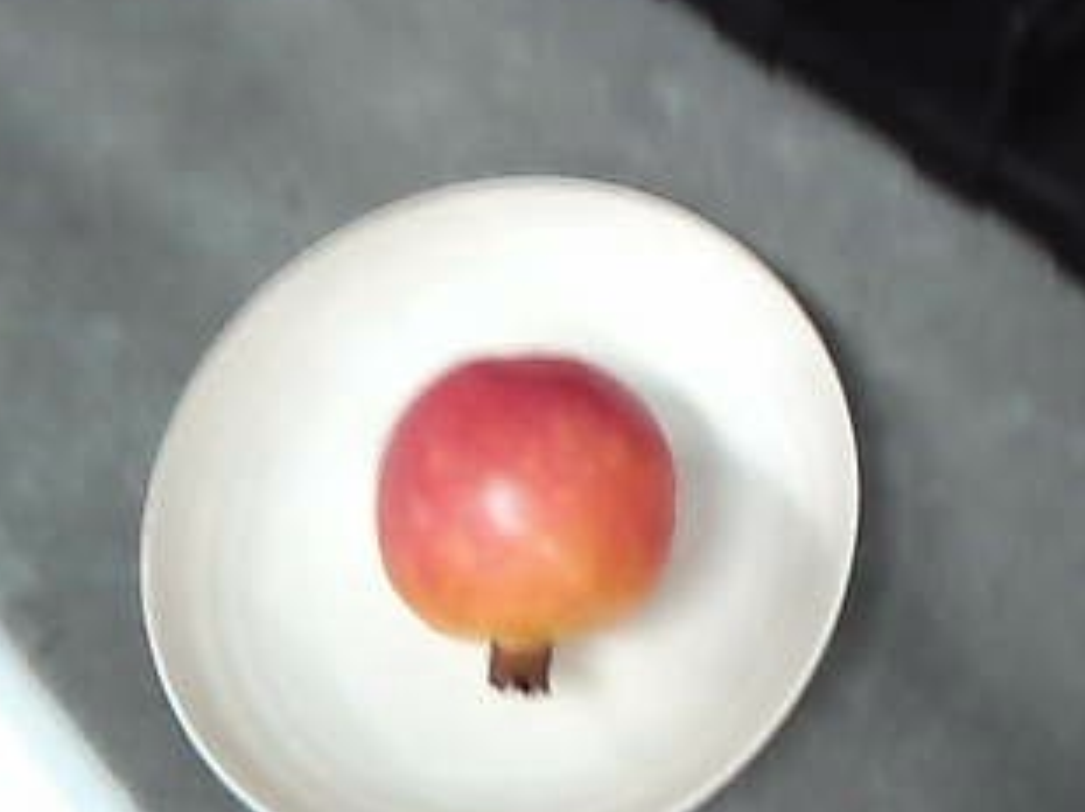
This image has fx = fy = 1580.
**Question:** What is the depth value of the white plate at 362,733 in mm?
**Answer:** around 433 mm

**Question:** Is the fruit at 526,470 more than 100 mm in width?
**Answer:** no

